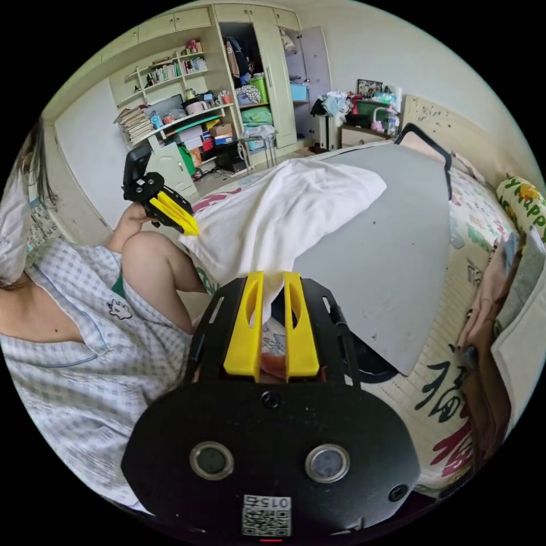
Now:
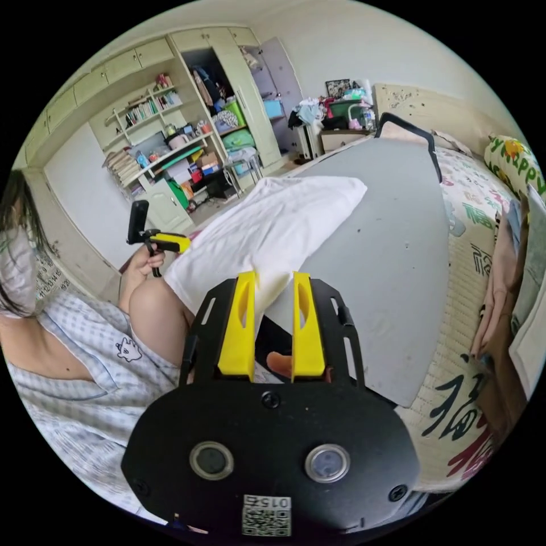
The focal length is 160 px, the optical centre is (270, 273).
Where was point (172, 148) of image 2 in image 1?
[188, 113]
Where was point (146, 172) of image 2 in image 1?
[158, 133]
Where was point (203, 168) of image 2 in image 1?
[216, 138]
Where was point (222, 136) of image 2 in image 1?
[241, 109]
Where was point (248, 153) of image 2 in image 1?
[266, 131]
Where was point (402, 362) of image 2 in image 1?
[403, 336]
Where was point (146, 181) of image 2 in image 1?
[156, 142]
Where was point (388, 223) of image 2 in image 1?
[400, 222]
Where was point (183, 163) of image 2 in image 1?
[197, 129]
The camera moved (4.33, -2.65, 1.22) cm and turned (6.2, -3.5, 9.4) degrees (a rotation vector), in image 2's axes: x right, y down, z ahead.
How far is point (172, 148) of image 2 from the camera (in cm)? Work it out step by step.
Same point in image 1: (188, 113)
Lens distortion: too large to triangulate
Depth ≈ 139.5 cm
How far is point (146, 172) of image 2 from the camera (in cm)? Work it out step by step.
Same point in image 1: (158, 133)
Lens distortion: too large to triangulate
Depth ≈ 129.2 cm
